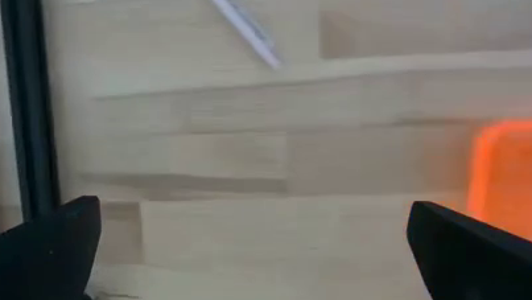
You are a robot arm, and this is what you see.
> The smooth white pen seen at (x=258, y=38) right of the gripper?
yes
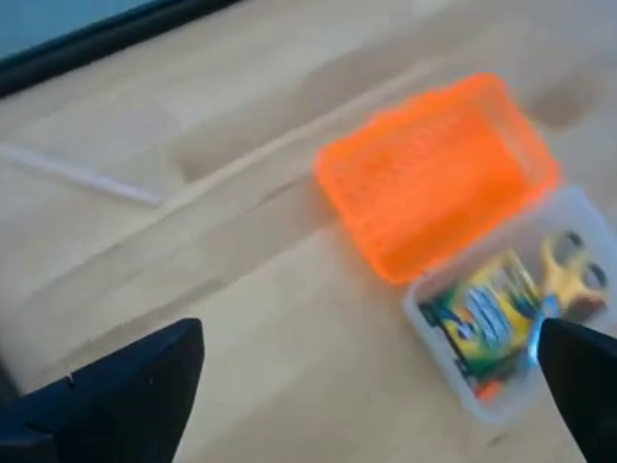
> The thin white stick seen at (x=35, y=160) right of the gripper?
no
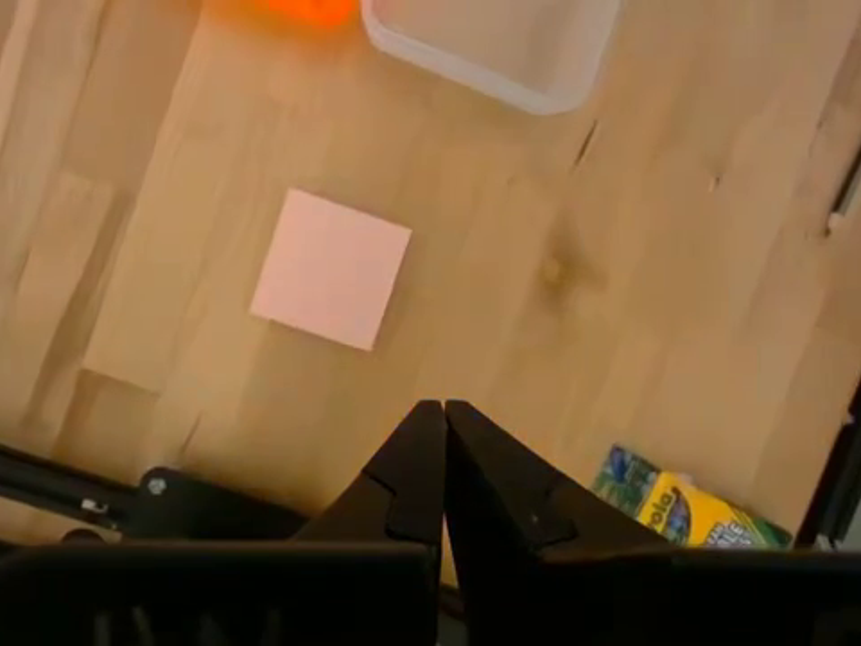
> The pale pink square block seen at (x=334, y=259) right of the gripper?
no
